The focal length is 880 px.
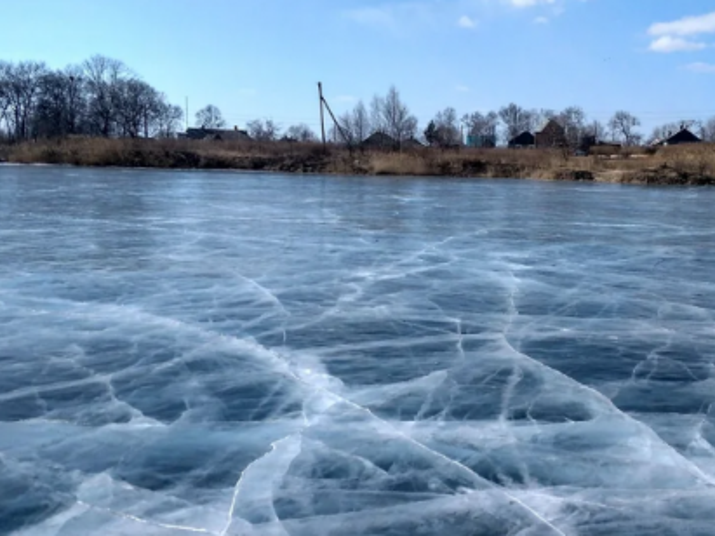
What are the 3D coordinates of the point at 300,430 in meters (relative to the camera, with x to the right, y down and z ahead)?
(-0.27, 0.76, 4.19)

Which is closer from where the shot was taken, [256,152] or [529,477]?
[529,477]

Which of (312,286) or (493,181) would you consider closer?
(312,286)

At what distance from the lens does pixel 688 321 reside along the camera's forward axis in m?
6.57

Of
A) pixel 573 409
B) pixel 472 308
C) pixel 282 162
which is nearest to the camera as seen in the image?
pixel 573 409

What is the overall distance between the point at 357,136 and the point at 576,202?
33860 mm

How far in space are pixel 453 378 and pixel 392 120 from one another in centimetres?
5073

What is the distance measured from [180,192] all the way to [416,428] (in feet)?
59.9

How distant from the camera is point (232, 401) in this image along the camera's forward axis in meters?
4.67

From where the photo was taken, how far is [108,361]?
5.44 meters

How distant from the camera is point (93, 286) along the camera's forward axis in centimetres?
793

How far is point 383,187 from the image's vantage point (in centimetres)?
2567

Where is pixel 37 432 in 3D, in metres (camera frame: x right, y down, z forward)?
(-1.47, 0.76, 4.25)

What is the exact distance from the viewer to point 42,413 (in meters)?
4.51

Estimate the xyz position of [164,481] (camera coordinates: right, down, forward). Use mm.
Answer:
(-772, 857, 3643)

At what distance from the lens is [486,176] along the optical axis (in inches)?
1349

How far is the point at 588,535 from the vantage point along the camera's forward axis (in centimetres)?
308

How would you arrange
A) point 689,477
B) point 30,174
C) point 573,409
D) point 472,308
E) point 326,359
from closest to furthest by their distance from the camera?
point 689,477
point 573,409
point 326,359
point 472,308
point 30,174

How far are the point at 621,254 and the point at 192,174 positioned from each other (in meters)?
24.9

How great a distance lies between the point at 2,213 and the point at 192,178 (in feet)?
51.1

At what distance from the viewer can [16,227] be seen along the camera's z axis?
12563 millimetres

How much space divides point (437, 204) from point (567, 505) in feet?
49.8

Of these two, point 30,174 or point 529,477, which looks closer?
point 529,477
